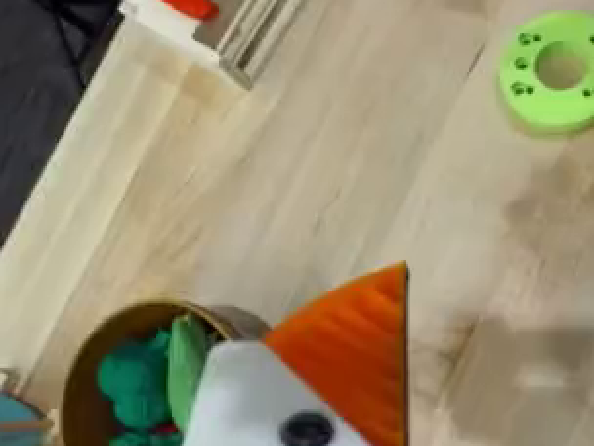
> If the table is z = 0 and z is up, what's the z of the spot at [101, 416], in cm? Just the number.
7.5
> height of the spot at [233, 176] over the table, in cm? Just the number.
0.0
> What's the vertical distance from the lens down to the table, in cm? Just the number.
50.6
